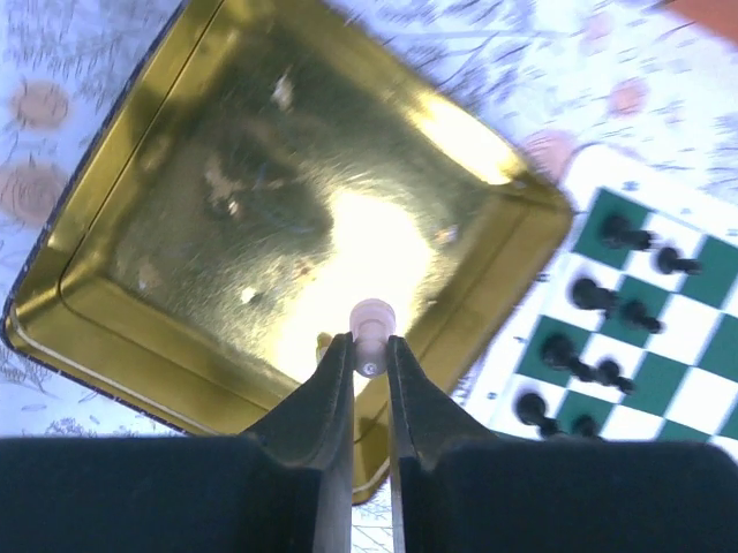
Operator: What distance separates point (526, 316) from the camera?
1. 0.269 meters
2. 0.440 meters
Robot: 1
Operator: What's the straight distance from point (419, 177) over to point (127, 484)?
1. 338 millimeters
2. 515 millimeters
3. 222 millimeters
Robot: 3
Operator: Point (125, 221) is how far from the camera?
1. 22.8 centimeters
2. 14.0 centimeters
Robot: 1
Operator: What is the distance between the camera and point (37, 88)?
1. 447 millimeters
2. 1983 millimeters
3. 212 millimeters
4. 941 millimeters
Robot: 3
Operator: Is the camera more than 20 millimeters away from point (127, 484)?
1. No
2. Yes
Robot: 2
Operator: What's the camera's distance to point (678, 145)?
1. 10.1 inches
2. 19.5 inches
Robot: 1
